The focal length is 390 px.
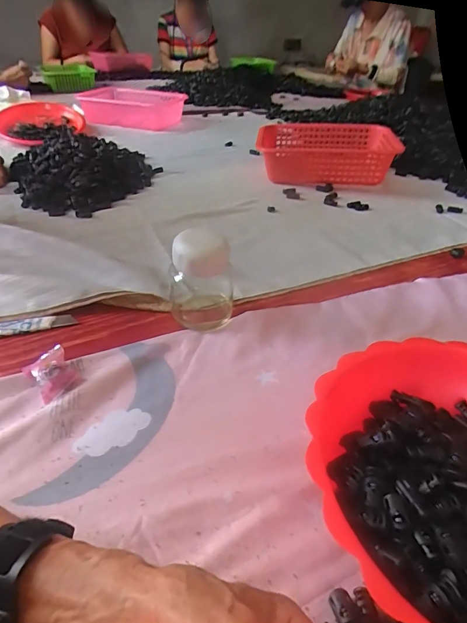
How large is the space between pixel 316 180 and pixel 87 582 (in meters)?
0.787

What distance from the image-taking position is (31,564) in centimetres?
21.5

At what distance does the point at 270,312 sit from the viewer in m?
0.487

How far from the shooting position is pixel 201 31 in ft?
7.673

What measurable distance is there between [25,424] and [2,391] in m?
0.053

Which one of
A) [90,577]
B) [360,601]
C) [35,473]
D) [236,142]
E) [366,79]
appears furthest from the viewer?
[366,79]

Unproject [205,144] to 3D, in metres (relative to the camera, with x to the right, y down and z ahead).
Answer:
(-0.075, -0.442, 1.024)

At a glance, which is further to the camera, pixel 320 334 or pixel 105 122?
pixel 105 122

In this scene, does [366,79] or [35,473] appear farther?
[366,79]

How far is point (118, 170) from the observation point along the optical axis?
75.2 cm

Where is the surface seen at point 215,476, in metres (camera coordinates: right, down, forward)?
(-0.015, 0.138, 0.324)

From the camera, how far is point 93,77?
59.21 inches

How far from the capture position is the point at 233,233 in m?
0.629

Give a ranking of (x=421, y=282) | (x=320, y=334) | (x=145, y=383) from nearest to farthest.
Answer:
(x=145, y=383) → (x=320, y=334) → (x=421, y=282)

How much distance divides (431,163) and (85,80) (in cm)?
131.1

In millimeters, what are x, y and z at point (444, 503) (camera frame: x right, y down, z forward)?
(139, 126, 254)

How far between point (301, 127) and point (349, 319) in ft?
1.988

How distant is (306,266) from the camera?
1.874 feet

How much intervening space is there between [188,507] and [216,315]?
229 millimetres

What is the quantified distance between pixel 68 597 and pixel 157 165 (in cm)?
80.9

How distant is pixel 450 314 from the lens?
1.630ft

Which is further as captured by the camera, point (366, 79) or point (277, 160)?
point (366, 79)

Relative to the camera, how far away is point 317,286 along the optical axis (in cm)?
54.8
